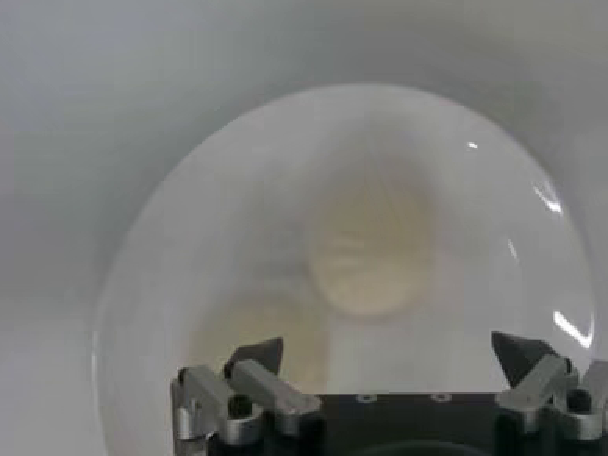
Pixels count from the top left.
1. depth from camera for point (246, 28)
Approx. 30.3 centimeters
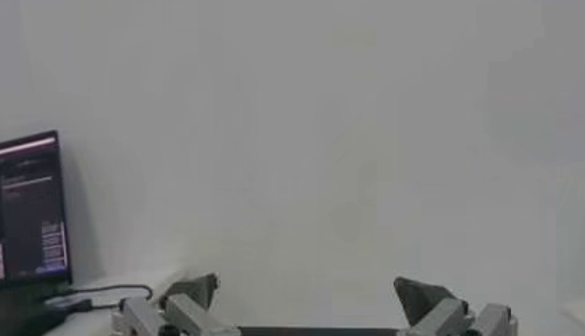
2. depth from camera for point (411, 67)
Approx. 66.6 centimeters
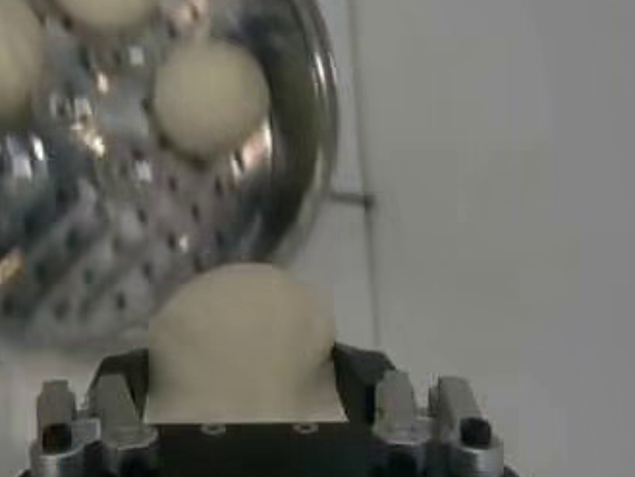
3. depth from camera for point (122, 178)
Approx. 37.0 centimeters
